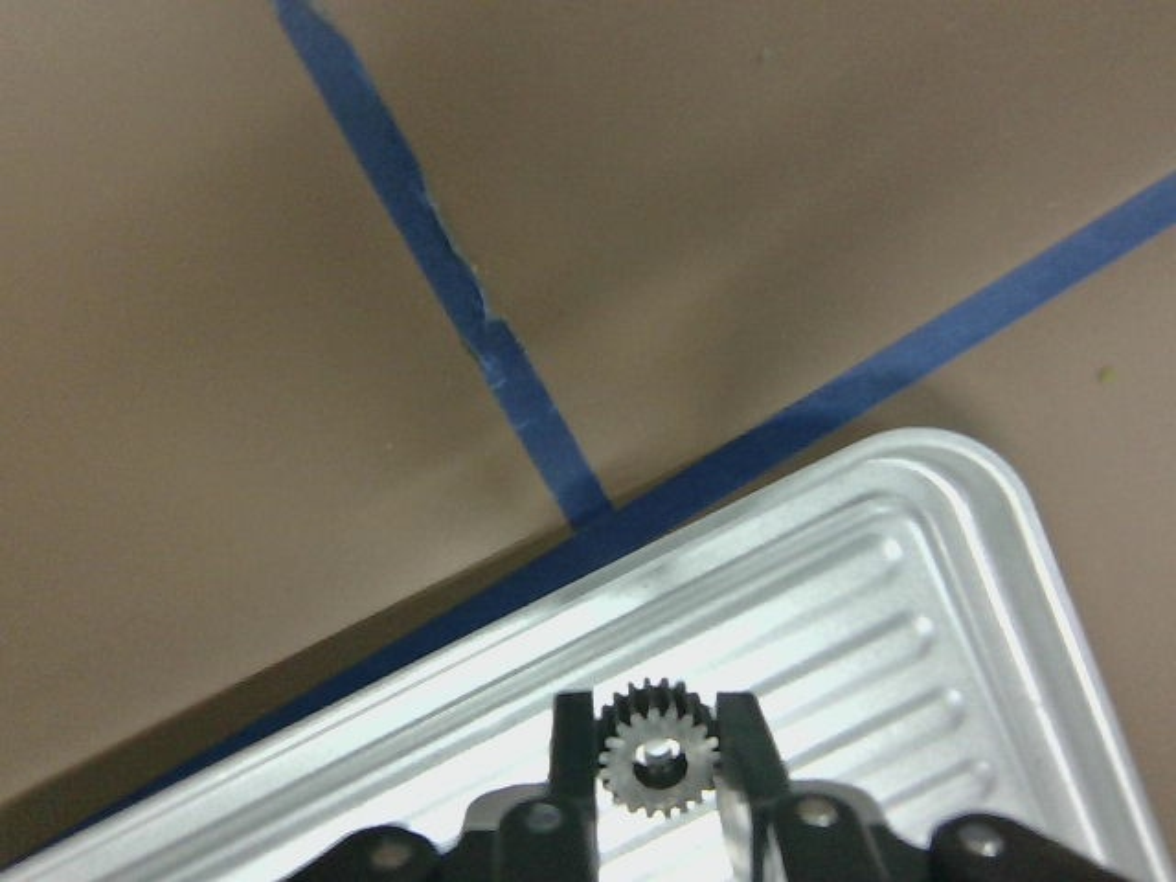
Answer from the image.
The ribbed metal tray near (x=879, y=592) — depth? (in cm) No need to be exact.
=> The depth is 19cm.
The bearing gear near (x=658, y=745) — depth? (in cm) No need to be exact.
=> The depth is 14cm.
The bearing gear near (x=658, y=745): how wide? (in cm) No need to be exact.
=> About 2cm across.
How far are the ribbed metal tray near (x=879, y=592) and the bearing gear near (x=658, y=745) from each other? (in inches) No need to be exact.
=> Looks like 3in.
